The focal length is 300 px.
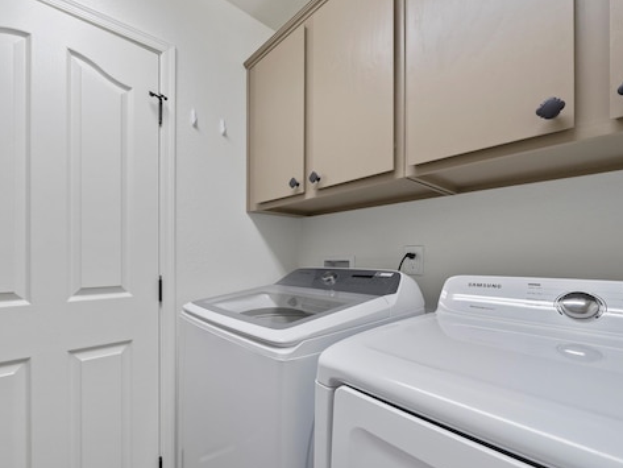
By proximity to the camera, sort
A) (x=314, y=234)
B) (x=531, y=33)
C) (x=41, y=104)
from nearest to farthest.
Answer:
(x=531, y=33) → (x=41, y=104) → (x=314, y=234)

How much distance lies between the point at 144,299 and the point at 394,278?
1.04 meters

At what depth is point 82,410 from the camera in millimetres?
1002

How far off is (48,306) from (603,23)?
175 cm

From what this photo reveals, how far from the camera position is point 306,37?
1331 mm

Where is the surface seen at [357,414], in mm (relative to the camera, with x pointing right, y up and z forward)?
(80, -339, 555)

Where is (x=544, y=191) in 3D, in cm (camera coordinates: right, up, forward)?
(77, 14, 114)

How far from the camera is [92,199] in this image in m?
1.08

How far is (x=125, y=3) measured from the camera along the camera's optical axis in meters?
1.22

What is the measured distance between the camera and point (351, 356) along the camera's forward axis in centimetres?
63

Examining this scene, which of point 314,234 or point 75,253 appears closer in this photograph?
point 75,253

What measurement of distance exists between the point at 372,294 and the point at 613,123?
0.72m

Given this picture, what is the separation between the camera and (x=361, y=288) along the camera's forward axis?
1.19 meters

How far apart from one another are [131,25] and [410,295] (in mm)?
1598

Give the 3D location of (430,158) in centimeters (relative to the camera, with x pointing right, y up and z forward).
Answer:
(34, 22, 97)

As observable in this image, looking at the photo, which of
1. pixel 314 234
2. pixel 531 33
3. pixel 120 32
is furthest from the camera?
pixel 314 234

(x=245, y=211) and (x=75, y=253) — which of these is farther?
(x=245, y=211)

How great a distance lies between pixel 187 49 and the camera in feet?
4.61

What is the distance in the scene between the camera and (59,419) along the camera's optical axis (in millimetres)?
947

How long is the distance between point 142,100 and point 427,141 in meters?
1.16

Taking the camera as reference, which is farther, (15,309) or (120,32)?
(120,32)

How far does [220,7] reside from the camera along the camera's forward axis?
60.9 inches

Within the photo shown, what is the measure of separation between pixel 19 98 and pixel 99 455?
1.38 m
